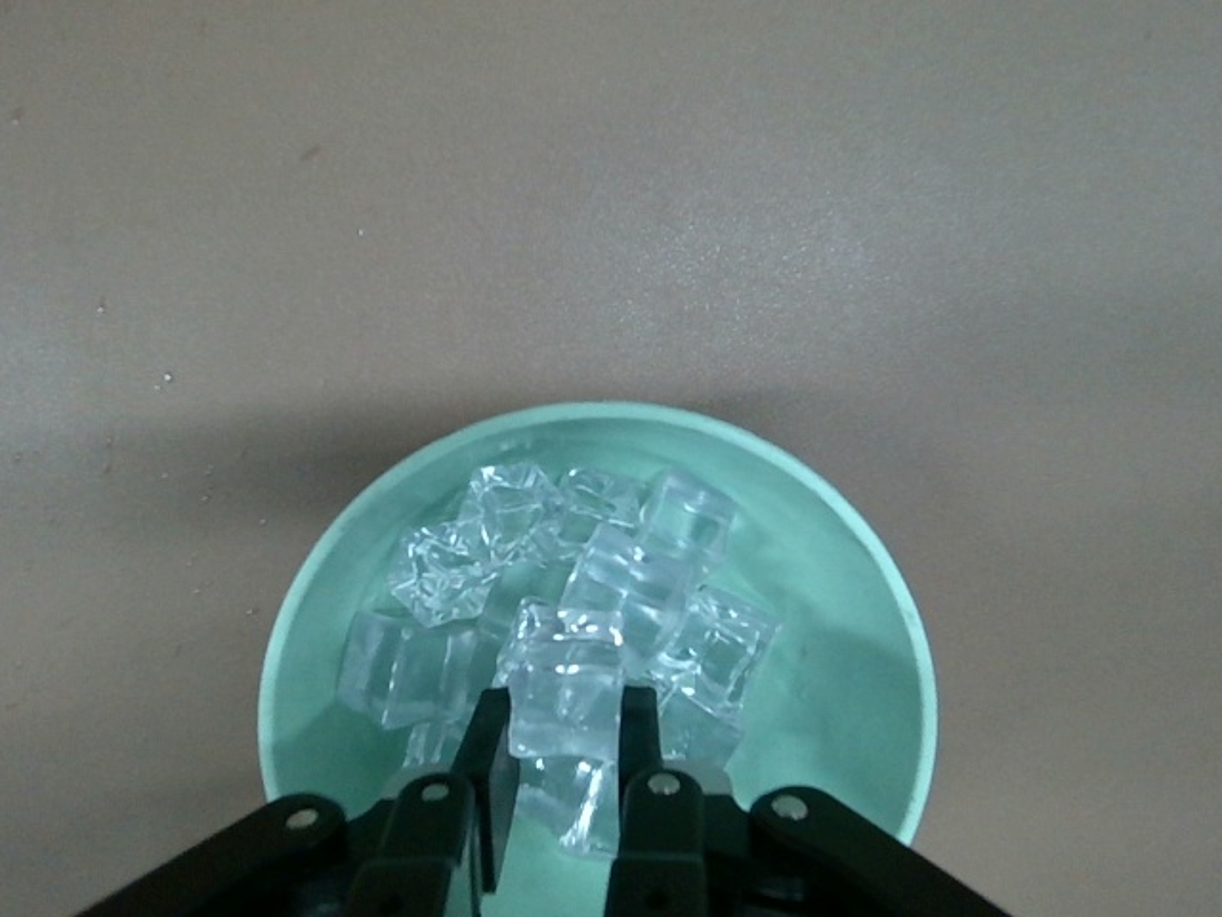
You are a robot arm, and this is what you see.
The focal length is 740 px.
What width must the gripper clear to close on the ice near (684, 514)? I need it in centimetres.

2.0 cm

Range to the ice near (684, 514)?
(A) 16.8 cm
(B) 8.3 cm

A

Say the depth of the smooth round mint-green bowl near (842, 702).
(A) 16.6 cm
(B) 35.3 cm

A

